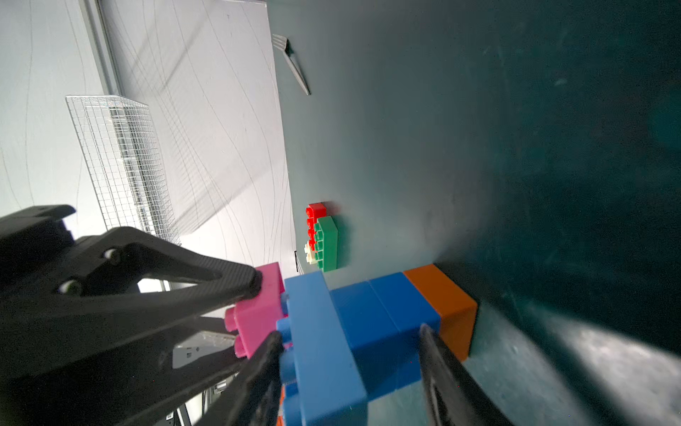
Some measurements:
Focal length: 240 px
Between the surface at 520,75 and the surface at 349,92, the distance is 14.5 cm.
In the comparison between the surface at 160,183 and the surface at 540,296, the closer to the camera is the surface at 540,296.
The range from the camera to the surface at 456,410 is 6.8 cm.
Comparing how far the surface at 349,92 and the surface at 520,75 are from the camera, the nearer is the surface at 520,75.
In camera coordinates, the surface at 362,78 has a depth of 17.8 cm.
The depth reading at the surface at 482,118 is 9.2 cm.
